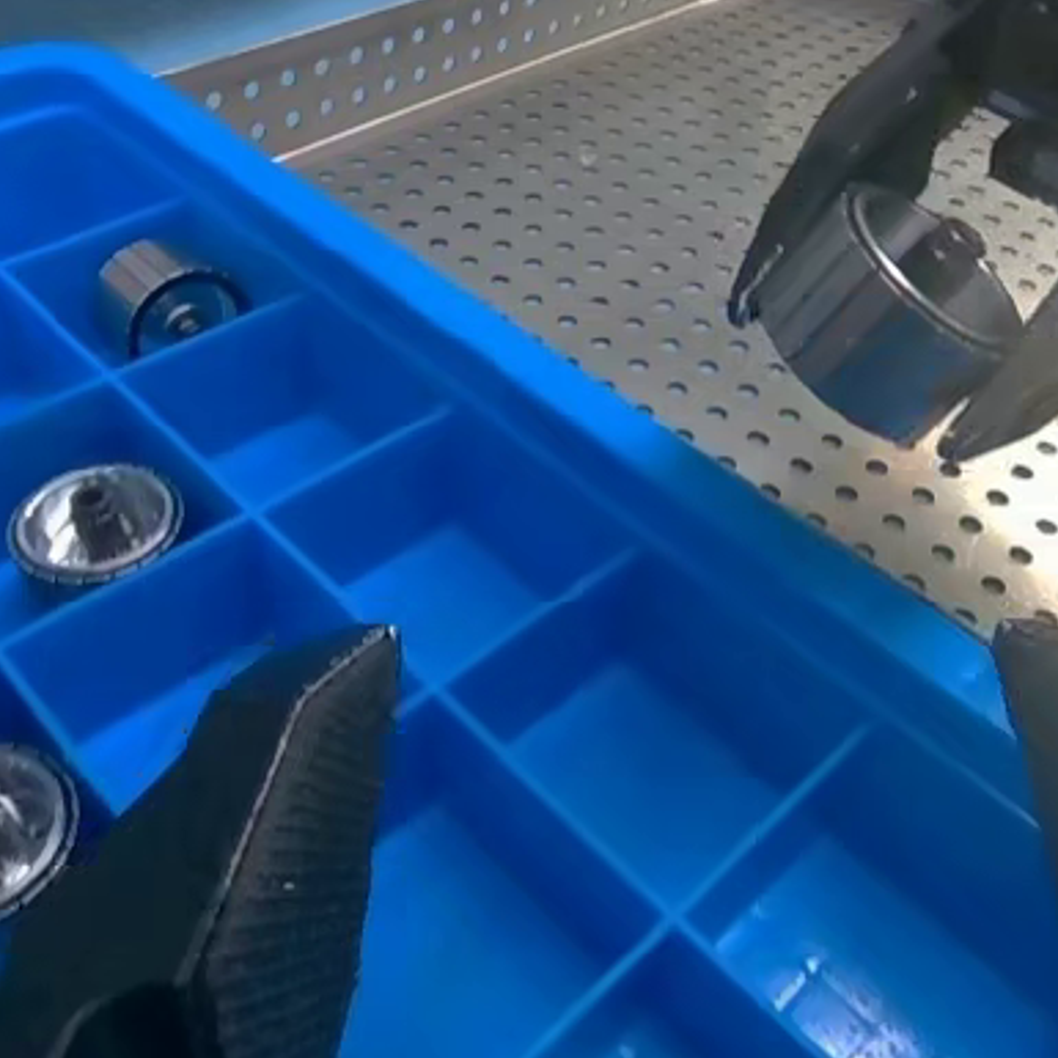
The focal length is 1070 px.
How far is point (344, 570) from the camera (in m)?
0.23
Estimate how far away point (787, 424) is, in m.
0.31
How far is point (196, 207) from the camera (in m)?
0.27
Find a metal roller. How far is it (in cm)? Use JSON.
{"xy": [163, 298], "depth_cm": 25.7}
